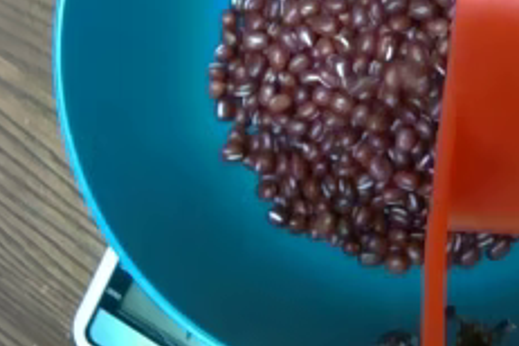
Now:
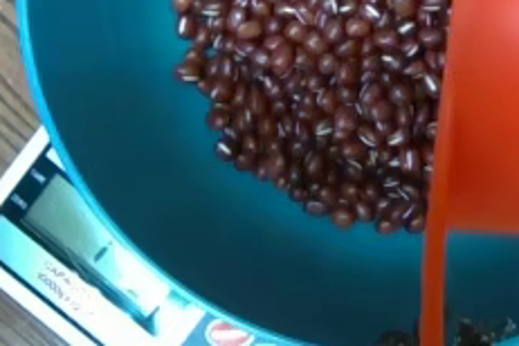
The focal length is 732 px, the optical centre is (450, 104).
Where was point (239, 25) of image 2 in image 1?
[270, 100]
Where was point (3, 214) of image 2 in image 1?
[102, 307]
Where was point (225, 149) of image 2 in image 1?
[277, 217]
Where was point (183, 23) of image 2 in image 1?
[221, 107]
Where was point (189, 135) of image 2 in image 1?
[243, 210]
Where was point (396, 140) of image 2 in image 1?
hidden
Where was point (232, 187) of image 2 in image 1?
[289, 251]
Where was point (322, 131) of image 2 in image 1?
[364, 185]
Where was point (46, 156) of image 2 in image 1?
hidden
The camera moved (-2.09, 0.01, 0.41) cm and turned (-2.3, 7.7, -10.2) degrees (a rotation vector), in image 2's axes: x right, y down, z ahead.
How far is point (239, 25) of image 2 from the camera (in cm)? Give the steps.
Match in image 1: (270, 100)
Lens distortion: small
Corrected for the turn = (270, 100) rotated by (2.3, -7.7, 10.2) degrees = (168, 28)
Parallax in x = 168 - 239 = -71 px
Pixels from centre = 168 - 450 = -282 px
Depth = (focal length * move right - pixels from centre * move ahead) / parallax = (732 * (-2.09) - (-282) * 0.41) / (-71) = (-1529.88 - (-115.62)) / (-71) = -1414.26 / (-71) = 19.9 cm
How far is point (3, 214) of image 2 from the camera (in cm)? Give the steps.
Match in image 1: (102, 307)
Lens distortion: small
Corrected for the turn = (102, 307) rotated by (2.3, -7.7, 10.2) degrees = (-55, 213)
Parallax in x = -55 - 3 = -58 px
Pixels from centre = -55 - 450 = -505 px
Depth = (focal length * move right - pixels from centre * move ahead) / parallax = (732 * (-2.09) - (-505) * 0.41) / (-58) = (-1529.88 - (-207.05)) / (-58) = -1322.83 / (-58) = 22.8 cm
